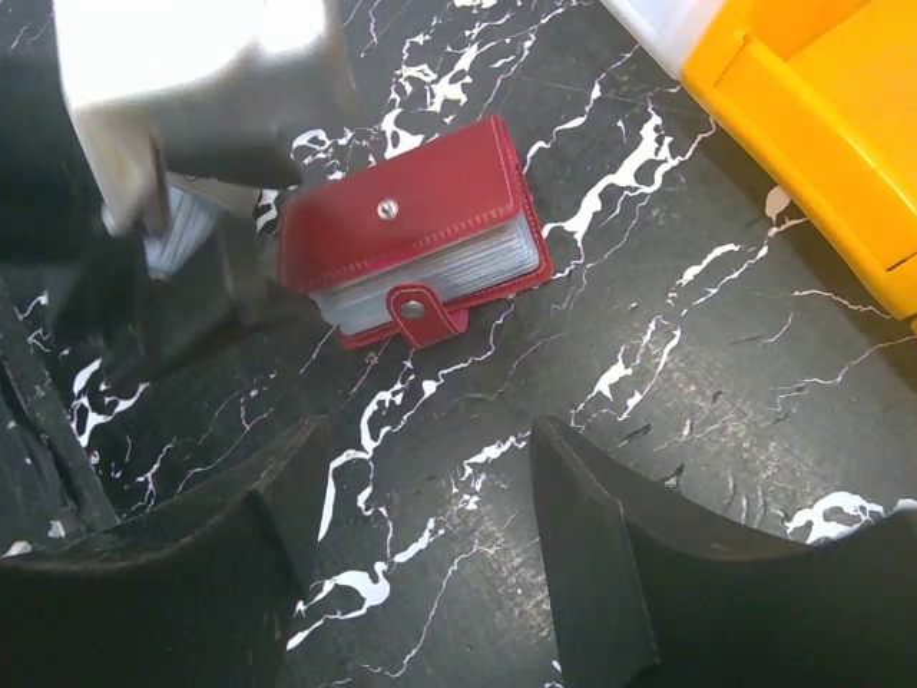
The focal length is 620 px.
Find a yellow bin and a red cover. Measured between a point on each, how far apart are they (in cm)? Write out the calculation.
Yellow bin: pixel (876, 93), depth ≈ 23.8 cm
Red cover: pixel (454, 187), depth ≈ 24.1 cm
Difference in the image plane ≈ 16.7 cm
Depth difference = 24.1 − 23.8 = 0.3 cm
Straight-line distance = √(difference in the image plane² + depth difference²) = √(16.7² + 0.3²) = 16.7 cm
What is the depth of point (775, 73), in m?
0.208
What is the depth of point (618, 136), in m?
0.272
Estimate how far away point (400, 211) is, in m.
0.245
